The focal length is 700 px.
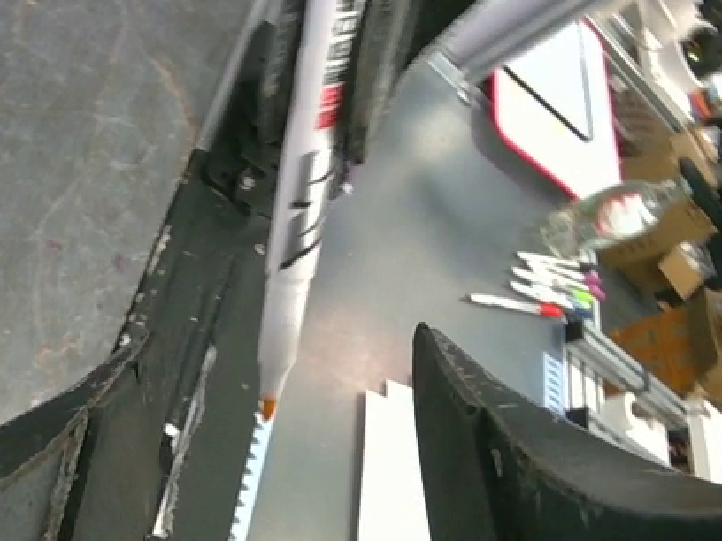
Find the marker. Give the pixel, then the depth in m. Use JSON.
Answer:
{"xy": [314, 145], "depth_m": 0.132}

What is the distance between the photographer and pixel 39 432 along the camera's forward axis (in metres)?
0.09

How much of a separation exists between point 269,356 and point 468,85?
79.1 centimetres

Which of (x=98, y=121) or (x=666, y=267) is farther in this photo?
(x=666, y=267)

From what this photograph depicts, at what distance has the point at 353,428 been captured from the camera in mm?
552

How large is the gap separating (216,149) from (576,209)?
49.2 centimetres

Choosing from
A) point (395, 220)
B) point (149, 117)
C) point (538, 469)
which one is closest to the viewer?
point (538, 469)

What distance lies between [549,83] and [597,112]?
131mm

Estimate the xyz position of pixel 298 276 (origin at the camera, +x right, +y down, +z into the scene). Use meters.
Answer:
(-0.013, 0.001, 0.144)

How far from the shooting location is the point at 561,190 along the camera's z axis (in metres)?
0.97

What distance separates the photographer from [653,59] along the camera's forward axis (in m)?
1.38

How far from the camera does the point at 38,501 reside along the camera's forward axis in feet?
0.23

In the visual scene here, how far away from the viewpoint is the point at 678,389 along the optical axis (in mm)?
2359

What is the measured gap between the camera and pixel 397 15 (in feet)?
0.43

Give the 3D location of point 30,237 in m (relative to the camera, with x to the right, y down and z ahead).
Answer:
(-0.204, -0.020, 0.411)

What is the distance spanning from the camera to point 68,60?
472 mm

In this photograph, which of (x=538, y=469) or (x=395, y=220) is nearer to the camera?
(x=538, y=469)

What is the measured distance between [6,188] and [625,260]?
9.500 ft
